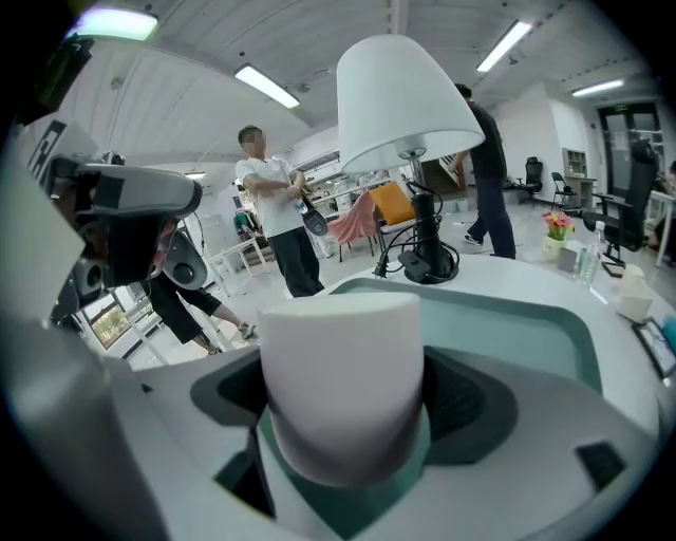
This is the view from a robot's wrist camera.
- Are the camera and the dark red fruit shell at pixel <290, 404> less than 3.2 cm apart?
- I can't find the dark red fruit shell in this picture.
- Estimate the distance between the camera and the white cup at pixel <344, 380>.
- 4.8 cm
